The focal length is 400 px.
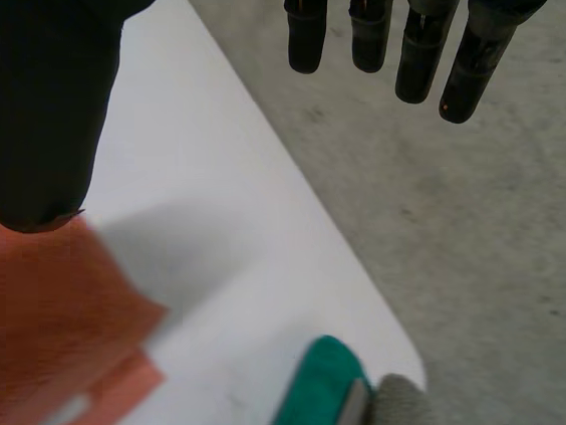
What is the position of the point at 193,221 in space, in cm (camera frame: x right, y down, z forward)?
(-8.2, 0.8, 36.4)

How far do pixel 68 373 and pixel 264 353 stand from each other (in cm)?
16.8

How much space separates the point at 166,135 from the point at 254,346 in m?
0.221

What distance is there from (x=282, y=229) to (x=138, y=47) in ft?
0.869

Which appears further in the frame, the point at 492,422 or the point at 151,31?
the point at 492,422

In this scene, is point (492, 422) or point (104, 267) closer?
point (104, 267)

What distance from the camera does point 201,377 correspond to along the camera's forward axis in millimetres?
284

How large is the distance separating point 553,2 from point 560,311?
41.2 cm

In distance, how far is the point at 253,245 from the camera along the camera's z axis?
1.383ft

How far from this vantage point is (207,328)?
31.1cm

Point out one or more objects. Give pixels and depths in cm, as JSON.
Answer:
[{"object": "cloth", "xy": [45, 325], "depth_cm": 22.2}]

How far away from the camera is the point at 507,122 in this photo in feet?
1.705

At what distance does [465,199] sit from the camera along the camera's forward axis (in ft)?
1.850

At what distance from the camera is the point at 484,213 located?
0.559 m

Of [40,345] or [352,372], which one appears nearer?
[40,345]

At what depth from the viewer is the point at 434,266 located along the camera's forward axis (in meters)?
0.605

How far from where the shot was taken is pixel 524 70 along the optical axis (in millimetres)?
498

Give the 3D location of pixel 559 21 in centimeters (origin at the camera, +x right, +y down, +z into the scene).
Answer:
(33.9, -23.4, 47.2)
